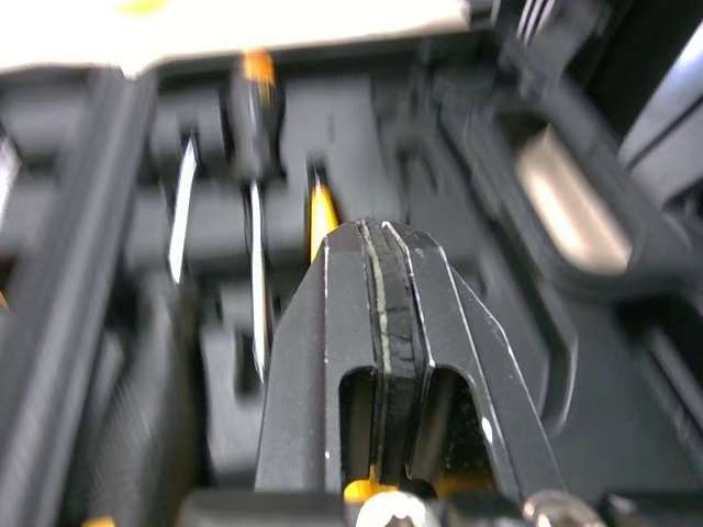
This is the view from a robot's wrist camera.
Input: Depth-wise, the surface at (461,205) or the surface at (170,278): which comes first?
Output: the surface at (170,278)
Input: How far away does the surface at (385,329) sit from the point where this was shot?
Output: 6.2 cm
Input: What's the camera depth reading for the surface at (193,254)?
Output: 15.7 cm
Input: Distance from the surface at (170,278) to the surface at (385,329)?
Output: 10.9 cm
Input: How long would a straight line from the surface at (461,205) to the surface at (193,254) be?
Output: 10.5 cm
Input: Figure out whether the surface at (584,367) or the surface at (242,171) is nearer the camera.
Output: the surface at (584,367)
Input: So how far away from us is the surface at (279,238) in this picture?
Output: 16.8 cm
